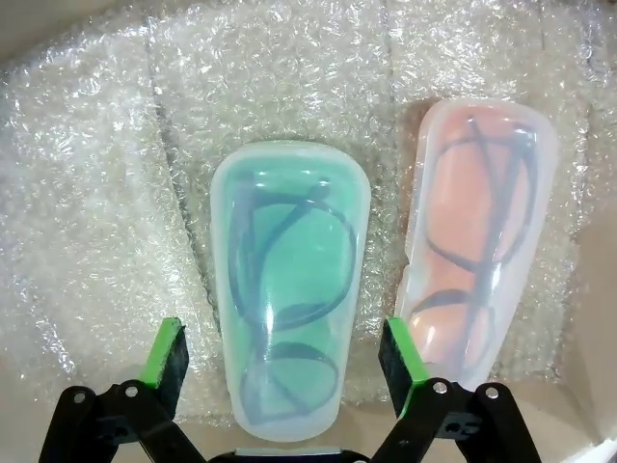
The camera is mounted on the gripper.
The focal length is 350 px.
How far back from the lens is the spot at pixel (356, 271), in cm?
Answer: 14.5
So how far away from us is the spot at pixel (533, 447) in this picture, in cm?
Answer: 6.4
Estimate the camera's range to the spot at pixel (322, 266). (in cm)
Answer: 13.9
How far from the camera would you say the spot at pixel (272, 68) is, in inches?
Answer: 4.9
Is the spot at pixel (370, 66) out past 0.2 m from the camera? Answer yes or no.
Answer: No
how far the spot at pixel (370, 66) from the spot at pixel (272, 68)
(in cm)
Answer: 3.9
